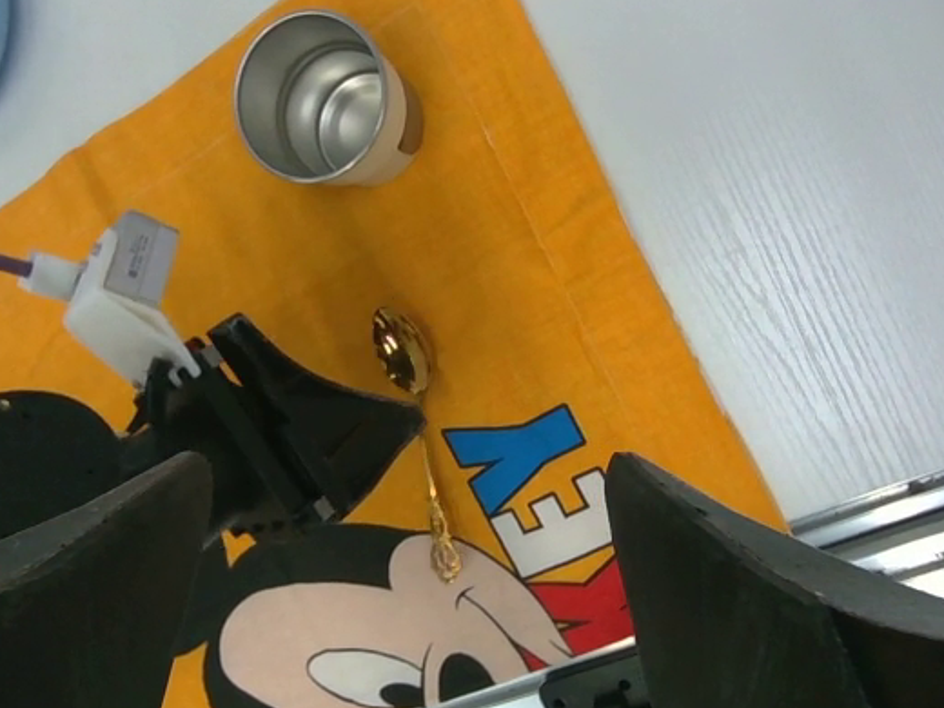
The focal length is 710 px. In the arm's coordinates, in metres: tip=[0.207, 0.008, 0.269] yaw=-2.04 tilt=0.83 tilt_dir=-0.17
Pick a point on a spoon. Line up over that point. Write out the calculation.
Spoon: pixel (400, 347)
Going straight down, the gripper lands at: (550, 360)
Offset right in the picture ≈ -0.079 m
Offset up in the picture ≈ 0.006 m
Picture right, in the arm's axes = (cos(yaw), sin(yaw)) = (cos(-2.04), sin(-2.04)) = (-0.452, -0.892)
Picture up, in the arm's axes = (-sin(yaw), cos(yaw)) = (0.892, -0.452)
Move = offset right × picture right + offset up × picture up = -0.079 × (-0.452, -0.892) + 0.006 × (0.892, -0.452) = (0.041, 0.068) m
Goal = tip + move = (0.207, 0.008) + (0.041, 0.068) = (0.248, 0.076) m
Distance to move = √(0.041² + 0.068²) = 0.079 m
Already lined up (within 0.02 m)? 0.079 ≥ 0.02, so no
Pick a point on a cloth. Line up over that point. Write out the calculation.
Cloth: pixel (501, 244)
Going straight down, the gripper lands at: (550, 360)
Offset right in the picture ≈ -0.028 m
Offset up in the picture ≈ 0.063 m
Picture right, in the arm's axes = (cos(yaw), sin(yaw)) = (cos(-2.04), sin(-2.04)) = (-0.452, -0.892)
Picture up, in the arm's axes = (-sin(yaw), cos(yaw)) = (0.892, -0.452)
Move = offset right × picture right + offset up × picture up = -0.028 × (-0.452, -0.892) + 0.063 × (0.892, -0.452) = (0.069, -0.003) m
Goal = tip + move = (0.207, 0.008) + (0.069, -0.003) = (0.276, 0.005) m
Distance to move = √(0.069² + (-0.003)²) = 0.069 m
Already lined up (within 0.02 m)? 0.069 ≥ 0.02, so no
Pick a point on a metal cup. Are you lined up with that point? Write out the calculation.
Metal cup: pixel (327, 113)
Going straight down, the gripper lands at: (550, 360)
Offset right in the picture ≈ -0.130 m
Offset up in the picture ≈ 0.138 m
Picture right, in the arm's axes = (cos(yaw), sin(yaw)) = (cos(-2.04), sin(-2.04)) = (-0.452, -0.892)
Picture up, in the arm's axes = (-sin(yaw), cos(yaw)) = (0.892, -0.452)
Move = offset right × picture right + offset up × picture up = -0.130 × (-0.452, -0.892) + 0.138 × (0.892, -0.452) = (0.182, 0.054) m
Goal = tip + move = (0.207, 0.008) + (0.182, 0.054) = (0.389, 0.062) m
Distance to move = √(0.182² + 0.054²) = 0.190 m
Lined up (within 0.02 m)? 0.190 ≥ 0.02, so no
